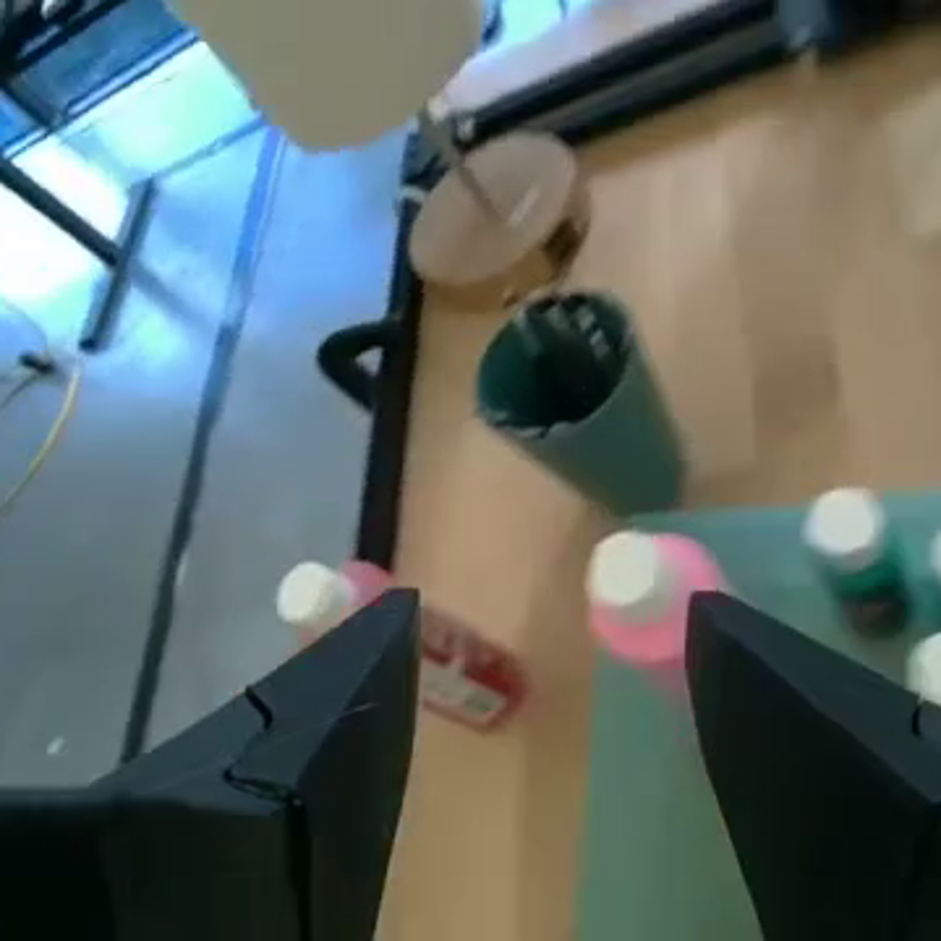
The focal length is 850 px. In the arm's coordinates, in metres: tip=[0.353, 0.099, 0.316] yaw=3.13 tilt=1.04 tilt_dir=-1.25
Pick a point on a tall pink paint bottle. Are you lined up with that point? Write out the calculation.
Tall pink paint bottle: at (469, 667)
Spot straight below the gripper: (888, 919)
Error right in the picture ≈ -0.160 m
Error up in the picture ≈ 0.117 m
Picture right, in the arm's axes = (cos(yaw), sin(yaw)) = (cos(3.13), sin(3.13)) = (-1.000, 0.012)
Picture up, in the arm's axes = (-sin(yaw), cos(yaw)) = (-0.012, -1.000)
Move = error right * picture right + error up * picture up = -0.160 * (-1.000, 0.012) + 0.117 * (-0.012, -1.000) = (0.159, -0.119) m
Goal = tip + move = (0.353, 0.099) + (0.159, -0.119) = (0.512, -0.020) m
Length of the move = sqrt(0.159^2 + (-0.119)^2) = 0.199 m
Lined up (within 0.02 m)? 0.199 >= 0.02, so no
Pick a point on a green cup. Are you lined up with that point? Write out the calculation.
Green cup: at (565, 388)
Spot straight below the gripper: (888, 919)
Error right in the picture ≈ -0.087 m
Error up in the picture ≈ 0.251 m
Picture right, in the arm's axes = (cos(yaw), sin(yaw)) = (cos(3.13), sin(3.13)) = (-1.000, 0.012)
Picture up, in the arm's axes = (-sin(yaw), cos(yaw)) = (-0.012, -1.000)
Move = error right * picture right + error up * picture up = -0.087 * (-1.000, 0.012) + 0.251 * (-0.012, -1.000) = (0.084, -0.252) m
Goal = tip + move = (0.353, 0.099) + (0.084, -0.252) = (0.437, -0.153) m
Length of the move = sqrt(0.084^2 + (-0.252)^2) = 0.266 m
Lined up (within 0.02 m)? 0.266 >= 0.02, so no
